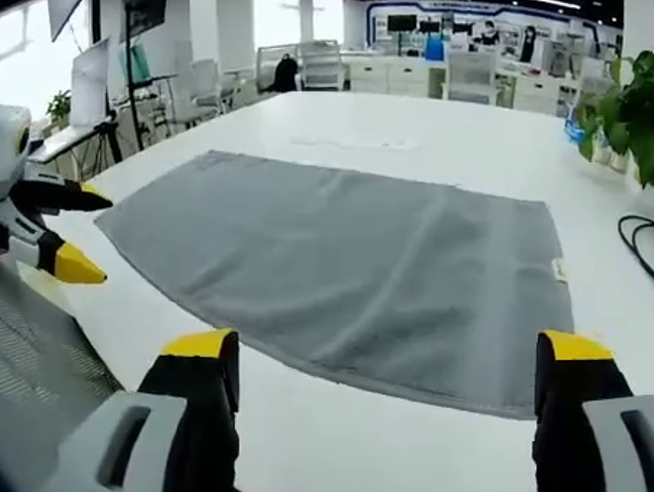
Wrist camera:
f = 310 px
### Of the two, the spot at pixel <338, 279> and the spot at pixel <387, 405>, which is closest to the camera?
spot at pixel <387, 405>

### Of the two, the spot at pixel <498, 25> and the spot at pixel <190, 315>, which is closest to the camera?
spot at pixel <190, 315>

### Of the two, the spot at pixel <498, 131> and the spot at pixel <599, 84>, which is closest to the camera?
spot at pixel <498, 131>

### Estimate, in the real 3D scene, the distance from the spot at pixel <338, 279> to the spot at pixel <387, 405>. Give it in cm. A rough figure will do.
14

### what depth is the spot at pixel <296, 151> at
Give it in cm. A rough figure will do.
62

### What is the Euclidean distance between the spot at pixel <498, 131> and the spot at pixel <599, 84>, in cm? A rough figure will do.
211

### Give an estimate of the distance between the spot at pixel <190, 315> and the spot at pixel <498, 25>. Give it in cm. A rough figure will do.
683

